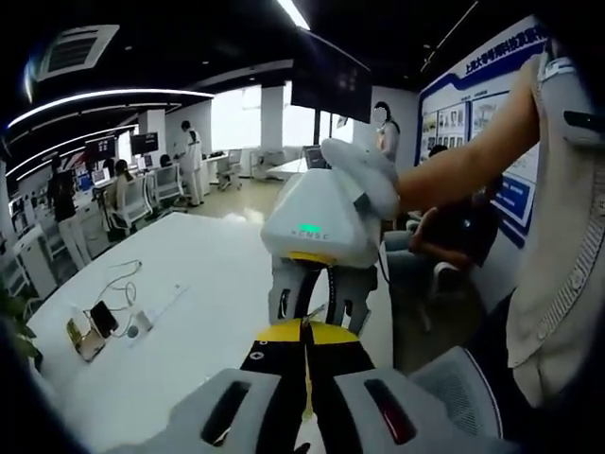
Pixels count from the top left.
How far is the spot at x=200, y=122 from me, looking through this camera?
[A] 481 centimeters
[B] 845 centimeters
=> [A]
Straight-line distance, the spot at x=367, y=67 to the spot at x=269, y=187?
[A] 239 centimeters
[B] 382 centimeters
=> [B]
How far is the spot at x=336, y=86 from where the picture was taken?
[A] 30 centimeters
[B] 19 centimeters
[C] 73 centimeters
[D] 47 centimeters
=> [C]
Find which of the spot at x=219, y=179 and the spot at x=367, y=67 lies farther from the camera.
[A] the spot at x=219, y=179
[B] the spot at x=367, y=67
=> [A]
The spot at x=253, y=74: more than 670 centimeters from the lens or not?
[A] No
[B] Yes
=> [A]
